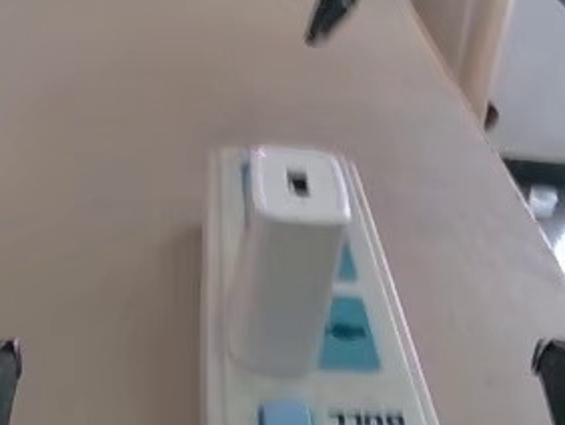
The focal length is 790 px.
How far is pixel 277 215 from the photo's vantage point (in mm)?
181

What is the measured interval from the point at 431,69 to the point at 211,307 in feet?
1.11

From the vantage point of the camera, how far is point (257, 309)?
19.3 cm

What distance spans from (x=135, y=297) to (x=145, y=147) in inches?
4.60

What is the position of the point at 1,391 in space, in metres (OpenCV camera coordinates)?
(-0.034, 0.021, 0.090)

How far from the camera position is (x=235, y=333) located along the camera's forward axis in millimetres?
204

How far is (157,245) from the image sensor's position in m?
0.31

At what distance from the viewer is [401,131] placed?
0.43 m

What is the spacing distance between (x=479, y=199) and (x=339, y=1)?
11.2 cm

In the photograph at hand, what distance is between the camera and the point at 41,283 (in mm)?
279

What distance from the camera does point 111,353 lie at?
0.25m

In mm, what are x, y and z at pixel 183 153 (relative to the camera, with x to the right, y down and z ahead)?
(-47, -27, 376)

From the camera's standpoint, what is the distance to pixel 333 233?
0.18 meters

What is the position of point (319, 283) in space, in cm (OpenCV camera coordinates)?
(0.9, 1.7, 19.0)

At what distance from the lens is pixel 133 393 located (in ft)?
0.78
